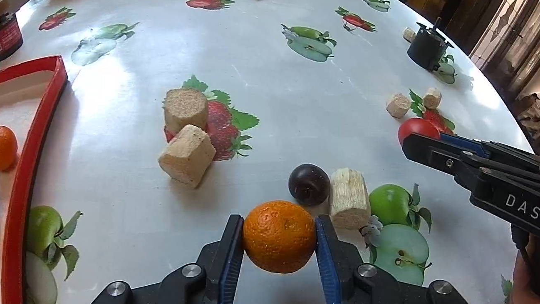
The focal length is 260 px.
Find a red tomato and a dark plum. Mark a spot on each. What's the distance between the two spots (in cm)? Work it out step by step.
Red tomato: at (419, 125), depth ≈ 16.9 cm
Dark plum: at (308, 182), depth ≈ 16.1 cm
Offset across the image ≈ 9.4 cm
Depth offset = 16.9 − 16.1 = 0.8 cm
Straight-line distance = √(offset across the image² + depth offset²) = √(9.4² + 0.8²) = 9.4 cm
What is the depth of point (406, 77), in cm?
32.6
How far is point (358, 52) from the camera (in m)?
0.33
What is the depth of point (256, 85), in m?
0.23
